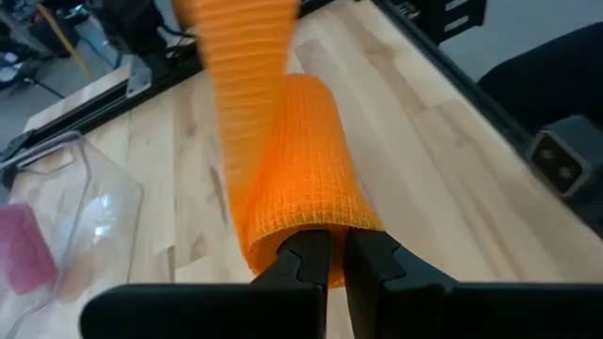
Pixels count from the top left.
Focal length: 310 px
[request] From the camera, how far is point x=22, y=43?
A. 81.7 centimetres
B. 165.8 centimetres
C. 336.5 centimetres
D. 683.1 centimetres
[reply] C
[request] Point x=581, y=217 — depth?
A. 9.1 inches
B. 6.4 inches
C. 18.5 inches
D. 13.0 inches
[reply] A
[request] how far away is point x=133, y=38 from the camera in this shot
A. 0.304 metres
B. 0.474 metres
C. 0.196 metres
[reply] B
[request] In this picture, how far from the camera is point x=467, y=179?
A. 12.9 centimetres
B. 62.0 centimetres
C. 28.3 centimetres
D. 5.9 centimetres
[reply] C
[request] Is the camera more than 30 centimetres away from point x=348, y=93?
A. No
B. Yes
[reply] B
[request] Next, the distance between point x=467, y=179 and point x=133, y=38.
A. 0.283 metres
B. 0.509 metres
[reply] B
